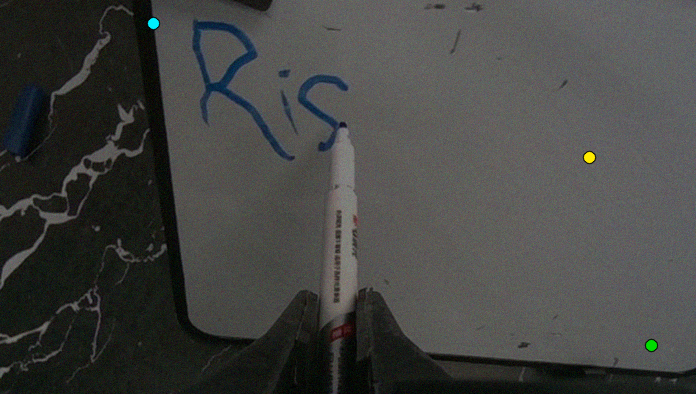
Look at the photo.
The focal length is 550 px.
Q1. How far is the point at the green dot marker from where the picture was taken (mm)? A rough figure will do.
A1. 295

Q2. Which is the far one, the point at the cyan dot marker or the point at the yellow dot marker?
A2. point at the yellow dot marker

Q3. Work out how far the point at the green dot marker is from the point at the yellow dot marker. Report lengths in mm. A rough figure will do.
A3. 150

